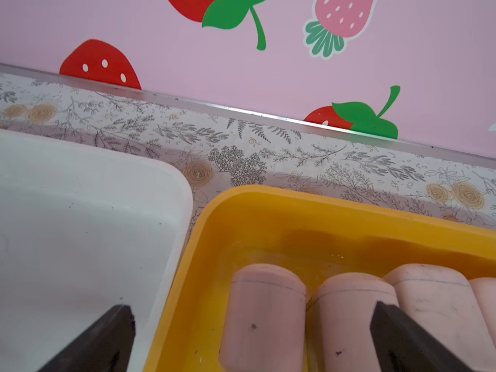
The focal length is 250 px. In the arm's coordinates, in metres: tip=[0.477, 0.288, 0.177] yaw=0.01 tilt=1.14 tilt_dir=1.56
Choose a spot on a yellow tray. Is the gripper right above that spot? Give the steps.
Yellow tray: at (314, 234)
Where the gripper would land: (247, 351)
Offset right in the image ≈ 0.070 m
Offset up in the image ≈ 0.103 m
Image right, in the arm's axes = (cos(yaw), sin(yaw)) = (cos(0.01), sin(0.01)) = (1.000, 0.010)
Image up, in the arm's axes = (-sin(yaw), cos(yaw)) = (-0.010, 1.000)
Move = offset right × image right + offset up × image up = 0.070 × (1.000, 0.010) + 0.103 × (-0.010, 1.000) = (0.069, 0.104) m
Goal = tip + move = (0.477, 0.288) + (0.069, 0.104) = (0.546, 0.392) m
Distance to move = √(0.069² + 0.104²) = 0.125 m
Lined up (within 0.02 m)? 0.125 ≥ 0.02, so no
